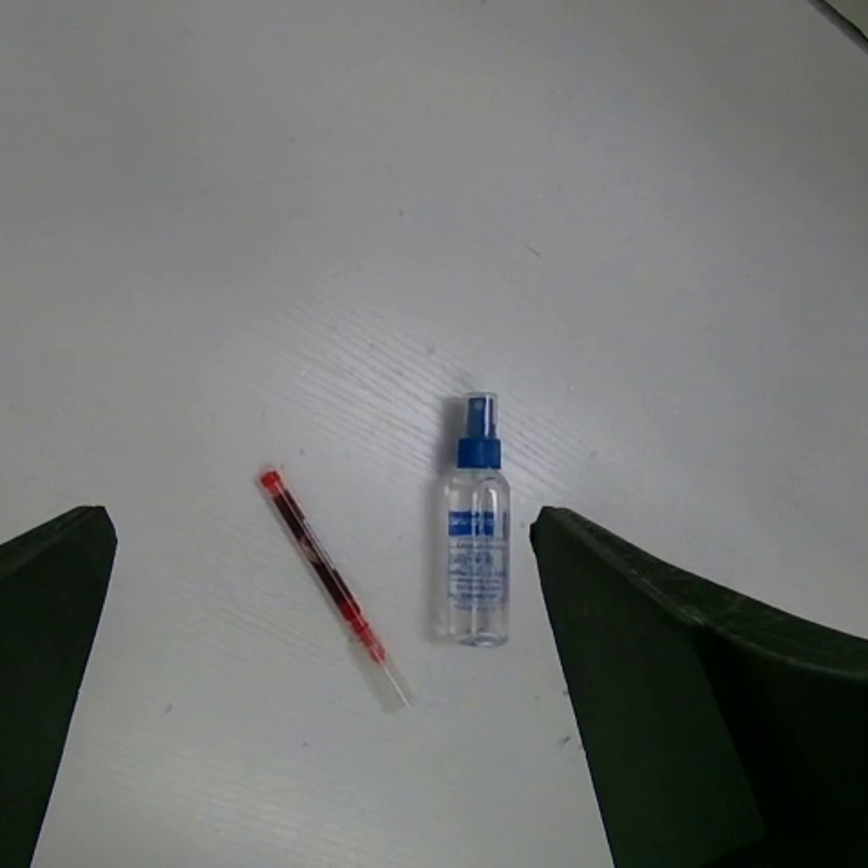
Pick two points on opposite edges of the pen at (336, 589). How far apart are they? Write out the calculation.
Actual size ≈ 14.5 cm
Opposite edges: (265, 472), (408, 706)
Size in pixels = sqrt((408 - 265)^2 + (706 - 472)^2) = 274 px
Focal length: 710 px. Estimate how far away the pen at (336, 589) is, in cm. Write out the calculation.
Depth = focal length * actual size / size in pixels = 710 * 14.5 / 274 = 37.6 cm
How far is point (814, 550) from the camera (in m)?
0.458
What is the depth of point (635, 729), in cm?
10.0
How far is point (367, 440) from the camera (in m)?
0.371
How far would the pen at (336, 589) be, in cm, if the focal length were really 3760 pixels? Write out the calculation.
Depth = focal length * actual size / size in pixels = 3760 * 14.5 / 274 = 199.0 cm
